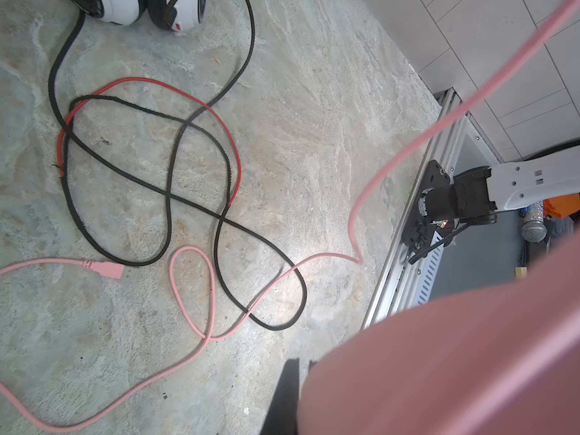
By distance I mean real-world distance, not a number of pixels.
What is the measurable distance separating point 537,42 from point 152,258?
29.86 inches

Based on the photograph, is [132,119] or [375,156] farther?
[375,156]

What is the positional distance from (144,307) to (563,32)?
0.803 m

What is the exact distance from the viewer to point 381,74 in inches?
19.98

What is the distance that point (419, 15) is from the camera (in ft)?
1.770

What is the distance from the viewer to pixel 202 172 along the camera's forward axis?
1.072ft

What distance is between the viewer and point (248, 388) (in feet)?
1.027

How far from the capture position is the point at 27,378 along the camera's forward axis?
9.08 inches

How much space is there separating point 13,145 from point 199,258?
203 millimetres

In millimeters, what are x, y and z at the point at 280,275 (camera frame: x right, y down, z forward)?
(-14, 80, 352)

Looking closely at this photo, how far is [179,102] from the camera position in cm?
32.6

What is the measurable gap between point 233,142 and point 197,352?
25.8cm

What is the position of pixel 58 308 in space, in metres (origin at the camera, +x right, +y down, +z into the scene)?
(-0.232, 0.085, 0.248)

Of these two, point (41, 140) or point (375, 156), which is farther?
point (375, 156)

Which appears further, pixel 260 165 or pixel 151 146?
pixel 260 165

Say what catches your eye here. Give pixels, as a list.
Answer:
- long black cable (170, 191)

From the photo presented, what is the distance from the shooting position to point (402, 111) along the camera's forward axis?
0.524 meters

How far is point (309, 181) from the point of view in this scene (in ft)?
1.301
